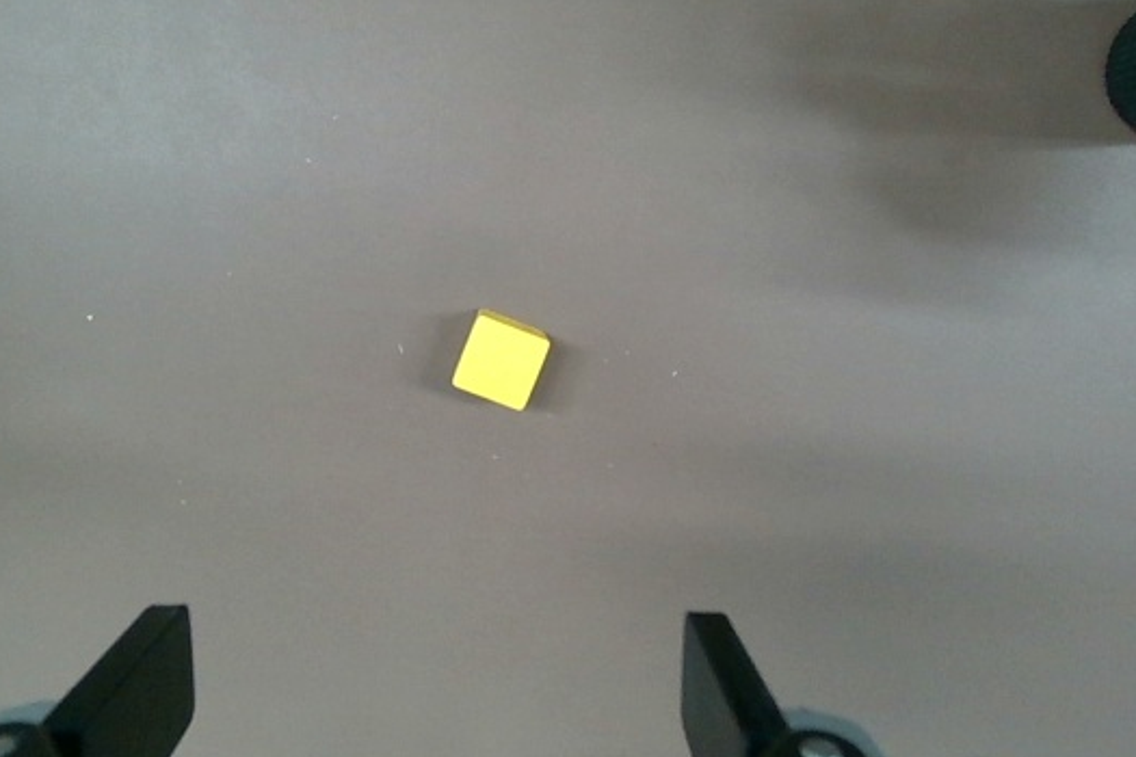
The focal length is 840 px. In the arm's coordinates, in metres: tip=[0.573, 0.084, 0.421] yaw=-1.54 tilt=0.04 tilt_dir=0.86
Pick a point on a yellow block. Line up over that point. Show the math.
Yellow block: at (503, 355)
Going straight down, the gripper lands at: (497, 369)
Error right in the picture ≈ 0.004 m
Error up in the picture ≈ 0.009 m
Picture right, in the arm's axes = (cos(yaw), sin(yaw)) = (cos(-1.54), sin(-1.54)) = (0.031, -1.000)
Picture up, in the arm's axes = (-sin(yaw), cos(yaw)) = (1.000, 0.031)
Move = error right × picture right + error up × picture up = 0.004 × (0.031, -1.000) + 0.009 × (1.000, 0.031) = (0.009, -0.004) m
Goal = tip + move = (0.573, 0.084) + (0.009, -0.004) = (0.582, 0.080) m
Distance to move = √(0.009² + (-0.004)²) = 0.010 m
Lined up to begin with (within 0.02 m)? 0.010 < 0.02, so yes
